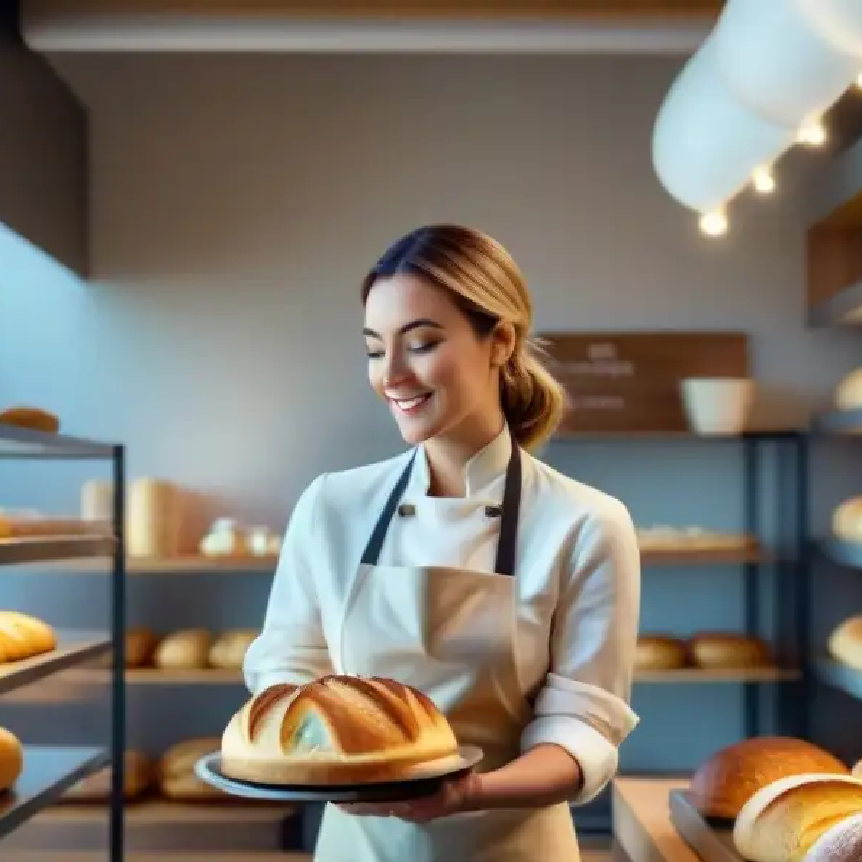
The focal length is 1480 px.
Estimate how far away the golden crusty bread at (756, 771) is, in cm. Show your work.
Edge pixels: (695, 808), (831, 753)
True size ≈ 18.5 cm
Size in pixels = √((831 - 695)² + (808 - 753)²) = 147 px
Depth = focal length · true size / size in pixels = 1480 · 18.5 / 147 = 186.3 cm
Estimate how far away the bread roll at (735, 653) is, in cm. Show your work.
Edge pixels: (688, 650), (771, 652)
True size ≈ 25.1 cm
Size in pixels = √((771 - 688)² + (652 - 650)²) = 83 px
Depth = focal length · true size / size in pixels = 1480 · 25.1 / 83 = 447.6 cm
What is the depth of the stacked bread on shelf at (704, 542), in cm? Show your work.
Edge pixels: (638, 541), (757, 542)
True size ≈ 36.1 cm
Size in pixels = √((757 - 638)² + (542 - 541)²) = 119 px
Depth = focal length · true size / size in pixels = 1480 · 36.1 / 119 = 449.0 cm
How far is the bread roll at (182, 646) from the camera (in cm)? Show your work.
Edge pixels: (154, 649), (210, 649)
True size ≈ 17.4 cm
Size in pixels = 210 - 154 = 56 px
Depth = focal length · true size / size in pixels = 1480 · 17.4 / 56 = 459.9 cm
